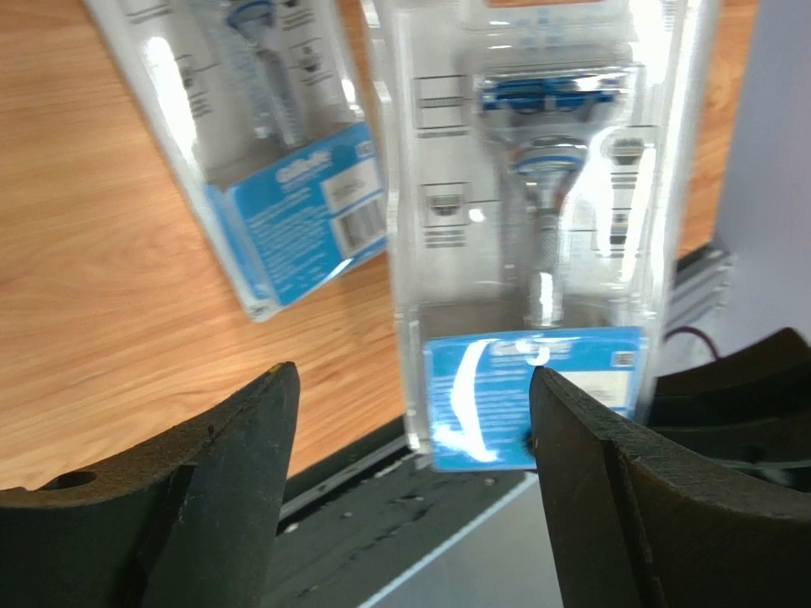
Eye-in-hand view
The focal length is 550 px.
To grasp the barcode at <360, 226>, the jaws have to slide left.
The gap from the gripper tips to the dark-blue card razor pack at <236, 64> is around 17.6 centimeters.
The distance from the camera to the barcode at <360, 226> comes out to 29.1 centimeters.
